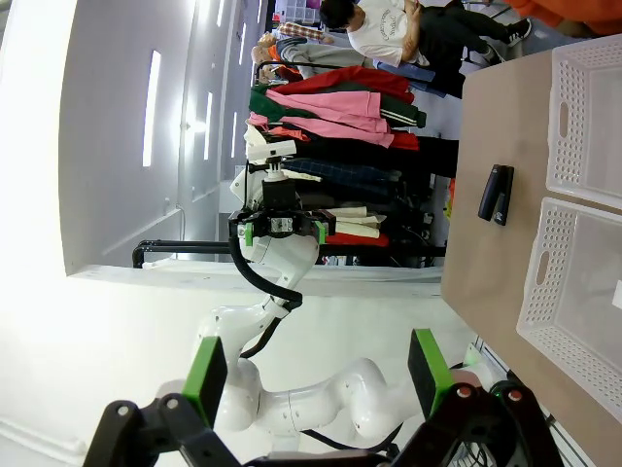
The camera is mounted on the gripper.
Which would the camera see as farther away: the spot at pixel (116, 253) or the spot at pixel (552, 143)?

The spot at pixel (116, 253) lies farther out.

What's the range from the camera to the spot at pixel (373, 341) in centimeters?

I'd estimate 197 centimetres.

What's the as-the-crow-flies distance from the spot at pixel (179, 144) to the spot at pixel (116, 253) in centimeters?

About 175 centimetres apart.

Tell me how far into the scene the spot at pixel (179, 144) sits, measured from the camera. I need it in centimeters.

368 centimetres from the camera.

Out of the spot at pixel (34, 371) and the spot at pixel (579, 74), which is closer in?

The spot at pixel (579, 74) is in front.

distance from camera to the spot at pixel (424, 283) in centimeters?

Close to 216 centimetres.

